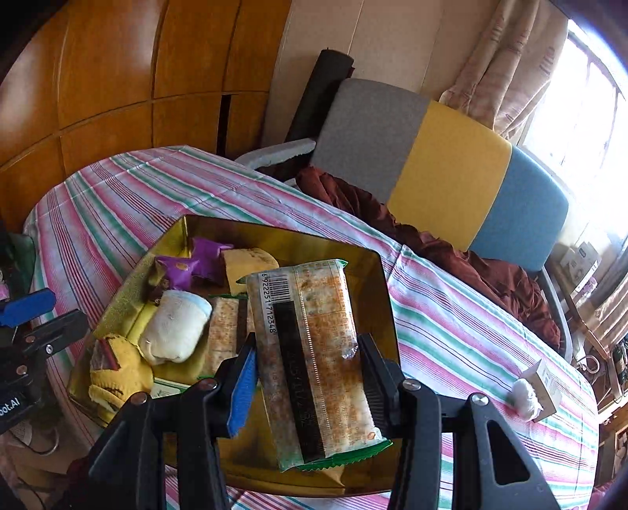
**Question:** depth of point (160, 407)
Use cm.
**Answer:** 6.3cm

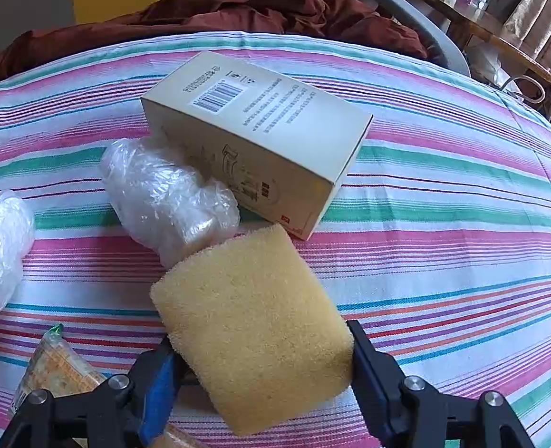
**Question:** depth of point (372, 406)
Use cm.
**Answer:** 7.1cm

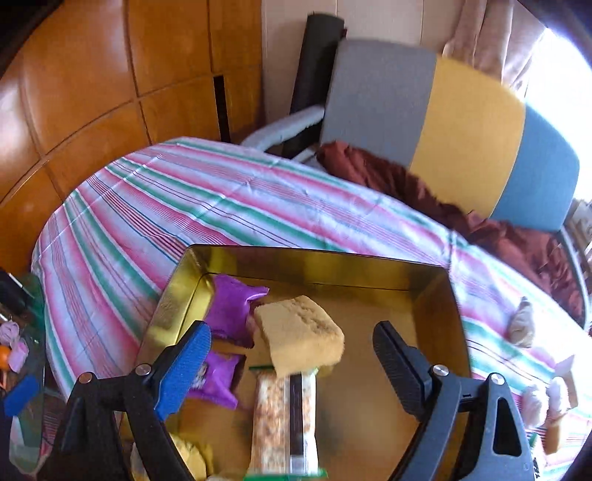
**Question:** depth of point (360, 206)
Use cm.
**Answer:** 33.3cm

